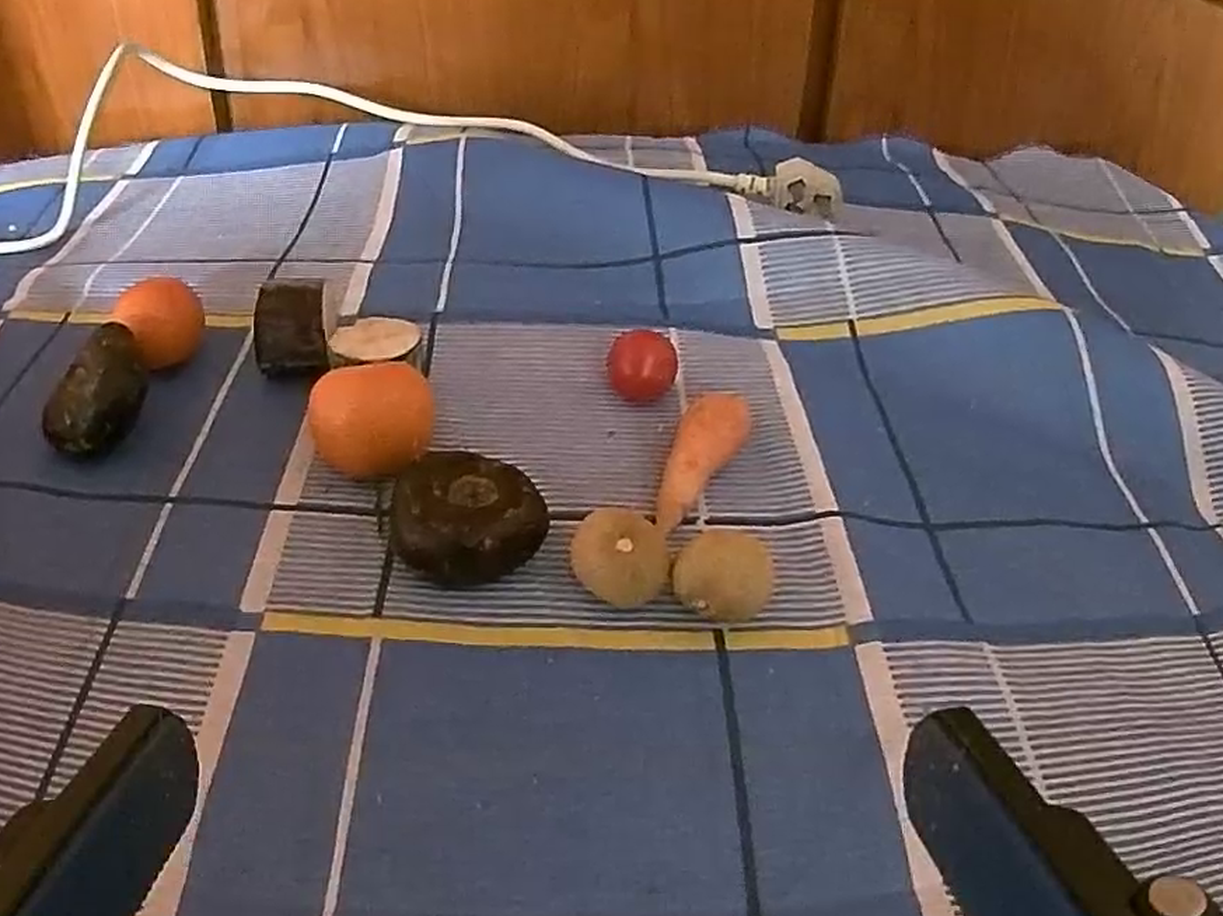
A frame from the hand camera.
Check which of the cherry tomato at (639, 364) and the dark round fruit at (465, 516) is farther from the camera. The cherry tomato
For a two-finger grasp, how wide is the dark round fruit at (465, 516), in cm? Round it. Roughly 5 cm
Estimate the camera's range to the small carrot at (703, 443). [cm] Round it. Roughly 27 cm
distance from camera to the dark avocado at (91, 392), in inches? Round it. Roughly 10 in
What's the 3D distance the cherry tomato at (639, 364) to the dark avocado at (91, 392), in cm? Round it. Roughly 19 cm
